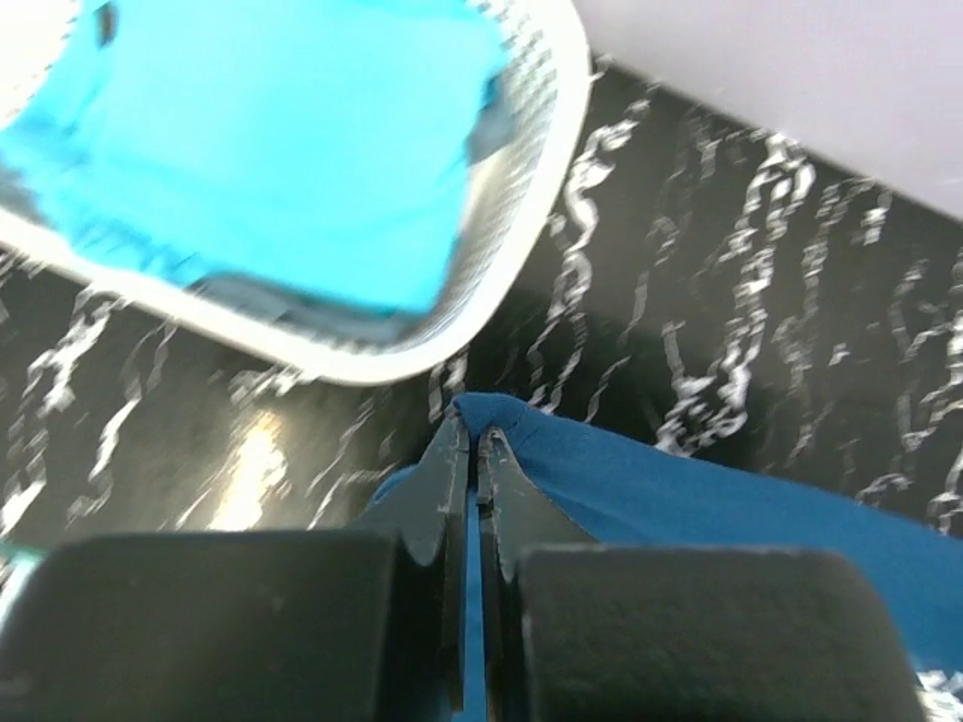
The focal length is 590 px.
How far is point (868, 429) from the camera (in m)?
0.428
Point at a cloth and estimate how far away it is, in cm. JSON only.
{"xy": [279, 143], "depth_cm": 30.7}
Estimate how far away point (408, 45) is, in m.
0.310
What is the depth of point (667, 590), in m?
0.033
